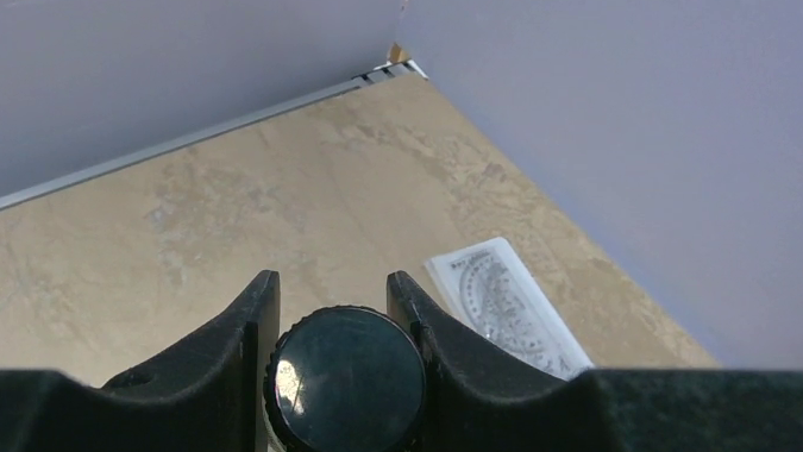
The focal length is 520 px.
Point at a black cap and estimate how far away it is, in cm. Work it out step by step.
Pixel: (346, 371)
Edges: (265, 380), (421, 406)
Size in the image = √((421 - 265)² + (406 - 380)²) = 158 px
Physical size ≈ 2.7 cm
Distance from the camera = focal length · physical size / size in the image = 520 · 2.7 / 158 = 8.9 cm
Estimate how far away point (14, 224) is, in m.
0.376
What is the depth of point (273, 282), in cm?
13.6
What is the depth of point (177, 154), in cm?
44.0
